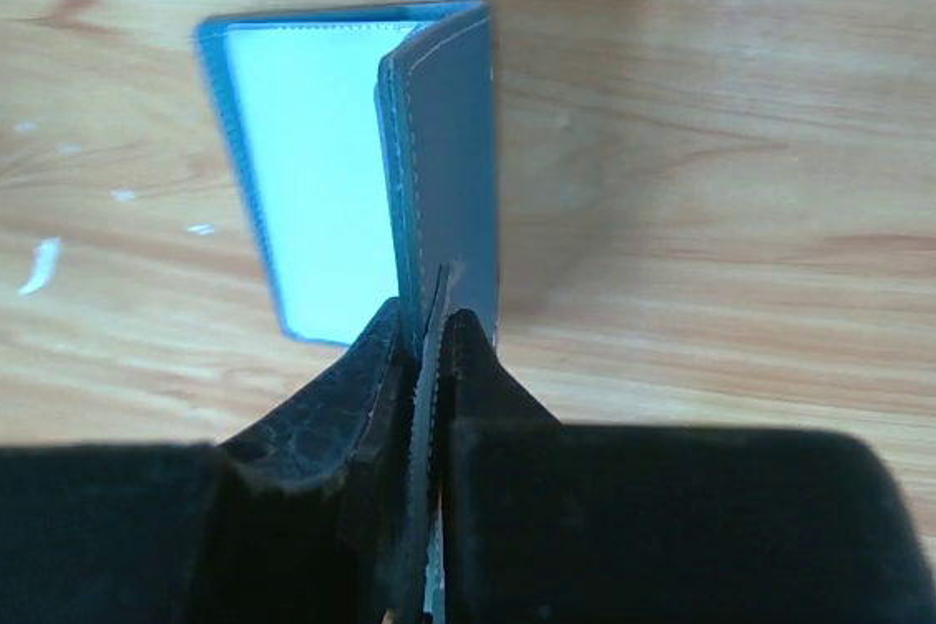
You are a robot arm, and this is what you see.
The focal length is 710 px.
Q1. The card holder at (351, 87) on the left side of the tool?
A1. Yes.

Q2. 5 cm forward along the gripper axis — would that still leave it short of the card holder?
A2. Yes.

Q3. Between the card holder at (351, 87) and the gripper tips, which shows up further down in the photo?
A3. The gripper tips.

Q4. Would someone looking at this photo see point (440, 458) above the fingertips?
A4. No.

